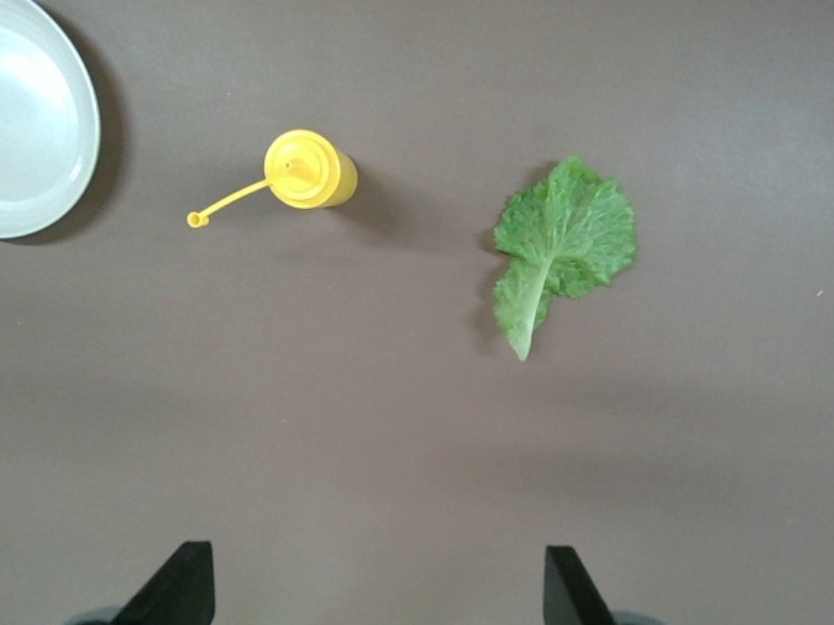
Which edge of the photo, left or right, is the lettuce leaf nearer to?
Right.
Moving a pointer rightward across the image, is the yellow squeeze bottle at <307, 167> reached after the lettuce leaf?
No.
